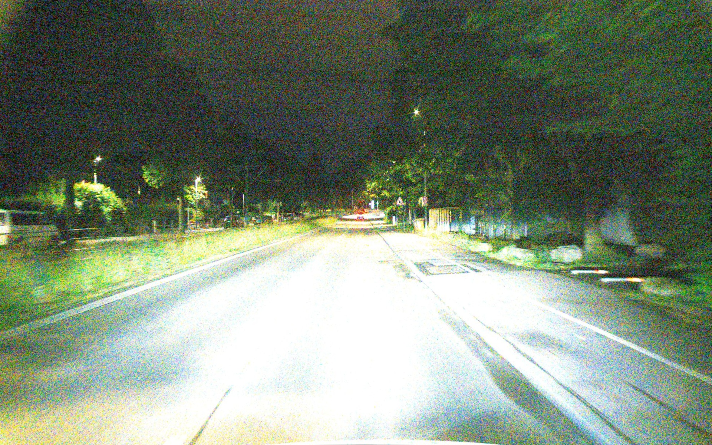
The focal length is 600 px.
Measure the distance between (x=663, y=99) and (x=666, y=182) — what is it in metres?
2.44

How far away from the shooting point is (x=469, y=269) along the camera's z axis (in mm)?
15971

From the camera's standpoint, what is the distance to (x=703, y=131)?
7470mm

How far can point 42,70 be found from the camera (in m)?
31.7

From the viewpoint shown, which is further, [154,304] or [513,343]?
[154,304]

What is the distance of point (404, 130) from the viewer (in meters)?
53.1

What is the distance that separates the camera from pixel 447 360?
6.45 m

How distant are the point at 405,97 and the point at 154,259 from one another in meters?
40.5

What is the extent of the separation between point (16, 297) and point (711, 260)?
9659mm

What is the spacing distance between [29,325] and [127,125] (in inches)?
1014

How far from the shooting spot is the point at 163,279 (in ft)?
43.9

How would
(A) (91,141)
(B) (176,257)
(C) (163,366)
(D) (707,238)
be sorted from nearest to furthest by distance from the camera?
(C) (163,366) → (D) (707,238) → (B) (176,257) → (A) (91,141)

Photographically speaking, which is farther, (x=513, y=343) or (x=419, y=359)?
(x=513, y=343)

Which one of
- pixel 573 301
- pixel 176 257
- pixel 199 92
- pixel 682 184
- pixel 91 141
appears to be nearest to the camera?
pixel 682 184

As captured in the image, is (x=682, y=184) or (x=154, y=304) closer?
(x=682, y=184)

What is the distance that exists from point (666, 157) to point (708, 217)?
5.50 feet

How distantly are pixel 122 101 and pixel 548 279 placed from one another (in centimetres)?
2547

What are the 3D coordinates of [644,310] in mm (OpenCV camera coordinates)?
(4059, 1255, 8595)

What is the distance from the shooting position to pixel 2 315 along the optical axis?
7.97m

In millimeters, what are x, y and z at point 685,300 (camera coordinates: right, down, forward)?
(4876, 1180, 9032)

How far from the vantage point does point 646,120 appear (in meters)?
7.31

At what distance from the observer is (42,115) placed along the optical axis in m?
28.7

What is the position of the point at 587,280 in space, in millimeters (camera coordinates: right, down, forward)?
(4699, 1215, 12481)
